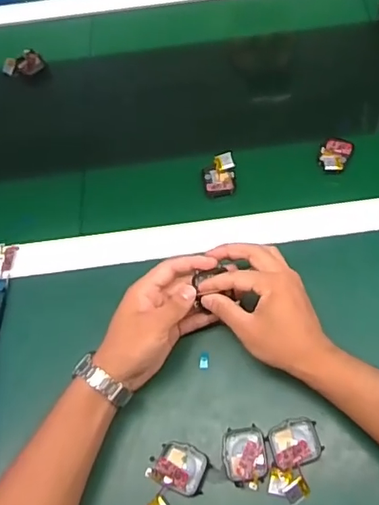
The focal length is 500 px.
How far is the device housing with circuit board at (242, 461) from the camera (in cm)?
45.5
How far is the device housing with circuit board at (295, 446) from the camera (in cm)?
45.7
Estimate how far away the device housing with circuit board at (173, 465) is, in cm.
45.3
